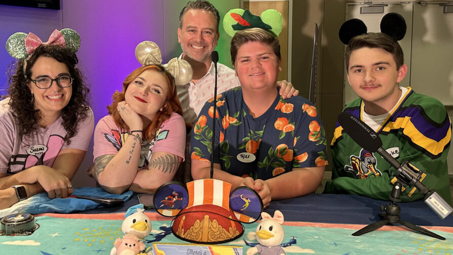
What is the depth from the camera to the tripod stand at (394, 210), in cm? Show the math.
Edges: (351, 234), (445, 238)
Real span across the view ≈ 29.3 cm
Apparent span = √((445 − 351)² + (238 − 234)²) = 94 px
Focal length ≈ 390 px
Distance from the camera = focal length × real span ÷ apparent span = 390 × 29.3 ÷ 94 = 121.6 cm
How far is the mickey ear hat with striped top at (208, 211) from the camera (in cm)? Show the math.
Edges: (155, 210), (262, 201)
Real span across the view ≈ 30.4 cm
Apparent span = √((262 − 155)² + (210 − 201)²) = 107 px
Distance from the camera = focal length × real span ÷ apparent span = 390 × 30.4 ÷ 107 = 110.8 cm
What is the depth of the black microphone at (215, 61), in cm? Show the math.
Edges: (214, 50), (212, 178)
Real span across the view ≈ 38.3 cm
Apparent span = √((214 − 212)² + (178 − 50)²) = 128 px
Distance from the camera = focal length × real span ÷ apparent span = 390 × 38.3 ÷ 128 = 116.7 cm
